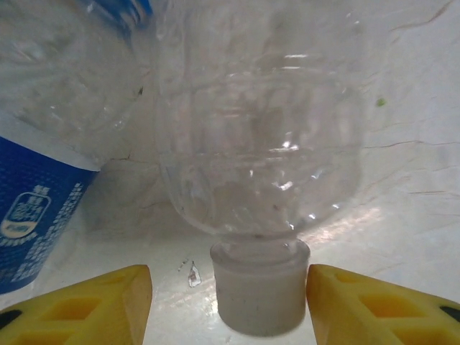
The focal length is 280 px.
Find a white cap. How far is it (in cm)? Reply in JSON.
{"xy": [261, 295], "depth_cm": 8.4}
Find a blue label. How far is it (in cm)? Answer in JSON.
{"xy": [42, 188], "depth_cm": 7.4}
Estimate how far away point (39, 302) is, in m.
0.07
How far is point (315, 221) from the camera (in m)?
0.13
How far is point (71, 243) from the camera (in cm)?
12.2
